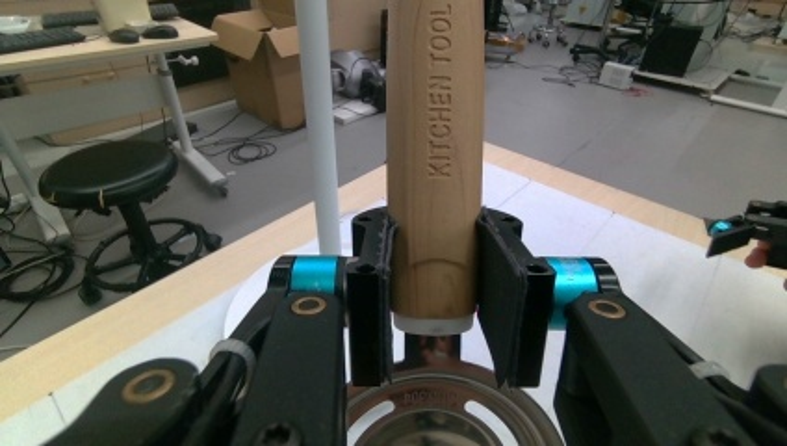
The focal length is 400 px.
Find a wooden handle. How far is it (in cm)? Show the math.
Position in the image: (435, 26)
Edge pixels: (388, 167), (481, 167)
Apparent size = 481 - 388 = 93 px
True size ≈ 2.2 cm
Distance from the camera = focal length · true size / apparent size = 400 · 2.2 / 93 = 9.5 cm
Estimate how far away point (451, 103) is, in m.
0.09
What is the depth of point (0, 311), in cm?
121.0
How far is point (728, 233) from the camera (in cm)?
35.1
